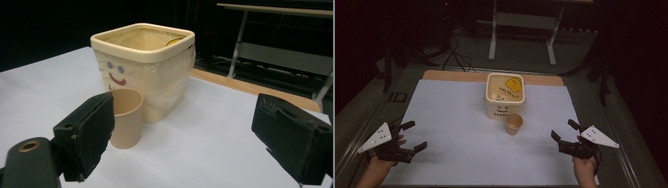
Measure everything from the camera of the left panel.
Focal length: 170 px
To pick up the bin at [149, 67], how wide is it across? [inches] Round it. 7 inches
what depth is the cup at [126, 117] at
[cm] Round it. 24 centimetres
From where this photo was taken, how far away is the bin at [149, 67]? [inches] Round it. 10 inches
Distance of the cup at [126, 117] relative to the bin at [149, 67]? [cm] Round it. 8 centimetres
